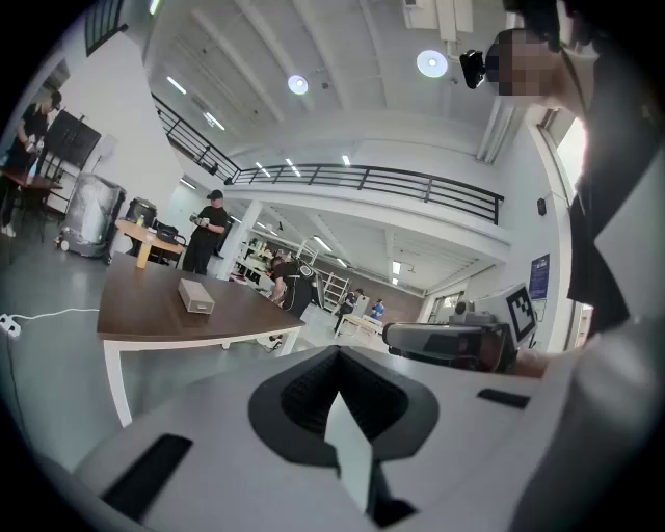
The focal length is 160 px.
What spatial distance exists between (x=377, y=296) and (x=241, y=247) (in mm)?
5283

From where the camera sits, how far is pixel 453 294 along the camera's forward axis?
403.8 cm

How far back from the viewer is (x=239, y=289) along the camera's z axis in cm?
123.8

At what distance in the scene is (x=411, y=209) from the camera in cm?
217.6

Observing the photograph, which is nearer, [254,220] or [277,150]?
[254,220]

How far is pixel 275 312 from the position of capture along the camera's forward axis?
45.05 inches

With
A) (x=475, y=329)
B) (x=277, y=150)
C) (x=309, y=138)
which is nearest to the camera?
(x=475, y=329)

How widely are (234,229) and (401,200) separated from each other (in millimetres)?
7576

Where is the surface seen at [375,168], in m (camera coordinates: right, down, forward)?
(0.822, -2.031, 2.851)

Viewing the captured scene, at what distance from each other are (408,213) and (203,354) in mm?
3164

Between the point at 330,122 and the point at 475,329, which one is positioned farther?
the point at 330,122

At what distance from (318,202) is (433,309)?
5.768 metres

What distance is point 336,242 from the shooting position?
5028 millimetres

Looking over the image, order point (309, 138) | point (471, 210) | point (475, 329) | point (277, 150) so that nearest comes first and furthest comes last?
point (475, 329) → point (471, 210) → point (309, 138) → point (277, 150)

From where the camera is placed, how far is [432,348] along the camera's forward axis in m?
0.142

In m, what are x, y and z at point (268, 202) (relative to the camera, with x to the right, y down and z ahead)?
(-1.541, -1.534, 3.332)

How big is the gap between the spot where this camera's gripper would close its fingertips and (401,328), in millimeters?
78

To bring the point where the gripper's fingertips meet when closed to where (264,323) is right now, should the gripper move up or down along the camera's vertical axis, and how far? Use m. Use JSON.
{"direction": "down", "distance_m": 0.274}

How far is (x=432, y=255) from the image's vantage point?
131.62 inches

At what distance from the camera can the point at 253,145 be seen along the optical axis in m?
5.143

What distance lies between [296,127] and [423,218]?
16.232ft

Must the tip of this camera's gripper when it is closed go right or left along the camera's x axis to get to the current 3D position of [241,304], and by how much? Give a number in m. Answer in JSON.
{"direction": "left", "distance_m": 0.633}

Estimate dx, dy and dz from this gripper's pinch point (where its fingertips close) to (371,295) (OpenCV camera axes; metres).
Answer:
(1.519, 1.104, 6.390)

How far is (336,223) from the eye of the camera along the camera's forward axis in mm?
4104

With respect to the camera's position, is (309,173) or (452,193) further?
(309,173)

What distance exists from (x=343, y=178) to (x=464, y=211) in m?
2.417

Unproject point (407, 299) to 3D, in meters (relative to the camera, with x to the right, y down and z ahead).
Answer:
(2.989, 1.302, 6.099)
